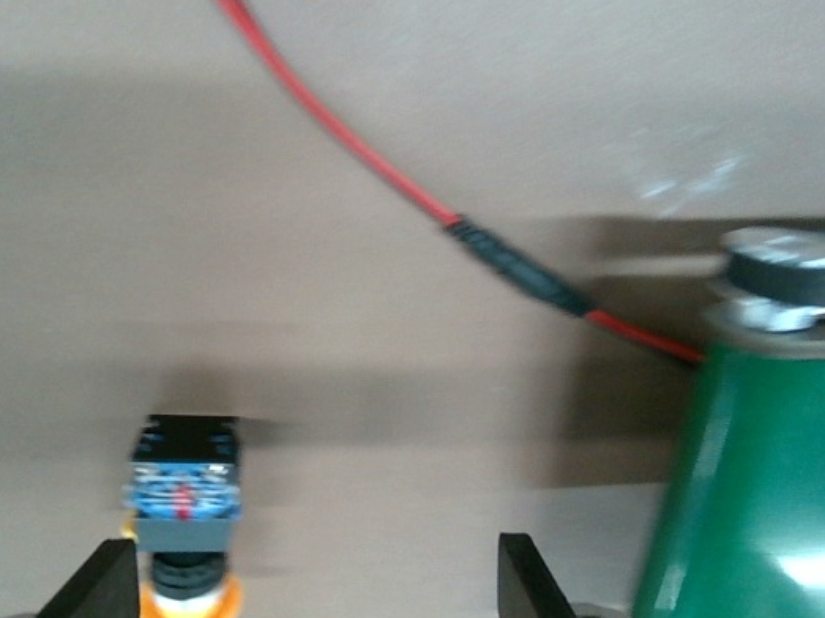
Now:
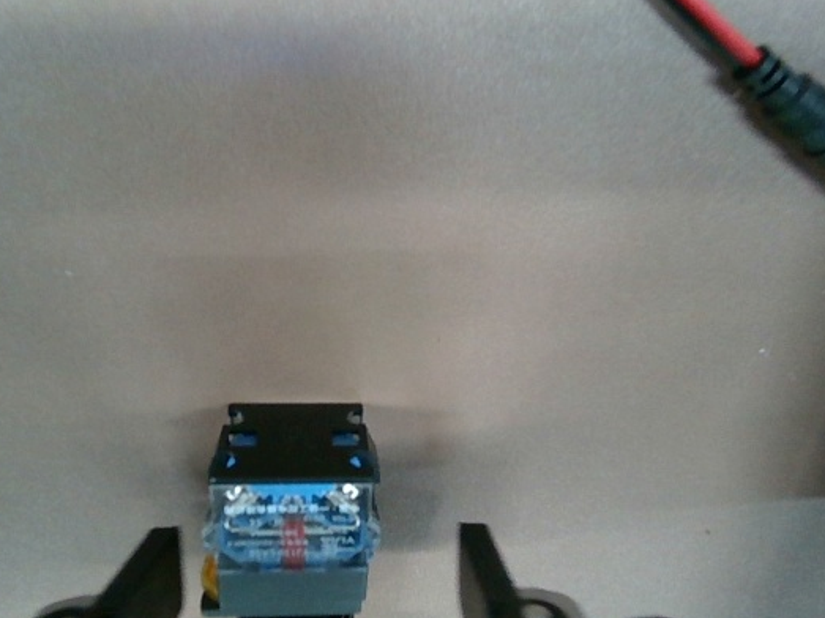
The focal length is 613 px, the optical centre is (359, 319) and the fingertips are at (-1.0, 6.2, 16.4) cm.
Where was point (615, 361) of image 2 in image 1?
[398, 393]
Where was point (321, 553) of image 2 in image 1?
[200, 508]
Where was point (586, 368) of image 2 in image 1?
[379, 396]
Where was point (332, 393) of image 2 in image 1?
[213, 409]
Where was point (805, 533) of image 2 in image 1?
[552, 513]
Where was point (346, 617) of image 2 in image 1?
[219, 554]
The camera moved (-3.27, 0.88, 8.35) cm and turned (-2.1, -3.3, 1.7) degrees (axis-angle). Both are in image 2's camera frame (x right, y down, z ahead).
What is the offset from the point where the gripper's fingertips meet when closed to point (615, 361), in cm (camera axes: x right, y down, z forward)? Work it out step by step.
Match in image 1: (398, 393)
Lens distortion: small
With the camera's turn undone = (398, 393) rotated by (2.1, 3.3, -1.7) degrees = (435, 369)
Shift in x = 435 - 615 = -180 px
Pixels from centre = 435 - 359 = 76 px
Depth = (focal length · move right - pixels from centre · move ahead) / shift = (613 · (-3.27) - 76 · 8.35) / (-180) = (-2004.51 - 634.6) / (-180) = -2639.11 / (-180) = 14.7 cm
Right of the camera = (x - centre x) · depth / focal length = (615 - 359) · 14.7 / 613 = 6.1 cm
Down from the camera = (y - centre y) · depth / focal length = (361 - 319) · 14.7 / 613 = 1.0 cm
From the fingertips = (right, down, depth) - fingertips = (6.1, 1.0, 14.7) - (-1.0, 6.2, 16.4) = (7.1, -5.2, -1.7) cm
Is that point where the fingertips would close? no
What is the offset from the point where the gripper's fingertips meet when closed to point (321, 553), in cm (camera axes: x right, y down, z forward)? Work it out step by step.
Match in image 1: (200, 508)
Lens distortion: small
With the camera's turn undone = (200, 508) rotated by (2.1, 3.3, -1.7) degrees = (244, 485)
Shift in x = 244 - 321 = -77 px
Pixels from centre = 244 - 359 = -115 px
Depth = (focal length · move right - pixels from centre · move ahead) / shift = (613 · (-3.27) - (-115) · 8.35) / (-77) = (-2004.51 - (-960.25)) / (-77) = -1044.26 / (-77) = 13.6 cm
Right of the camera = (x - centre x) · depth / focal length = (321 - 359) · 13.6 / 613 = -0.8 cm
Down from the camera = (y - centre y) · depth / focal length = (553 - 319) · 13.6 / 613 = 5.2 cm
From the fingertips = (right, down, depth) - fingertips = (-0.8, 5.2, 13.6) - (-1.0, 6.2, 16.4) = (0.2, -1.0, -2.8) cm
Is that point where the fingertips would close? maybe
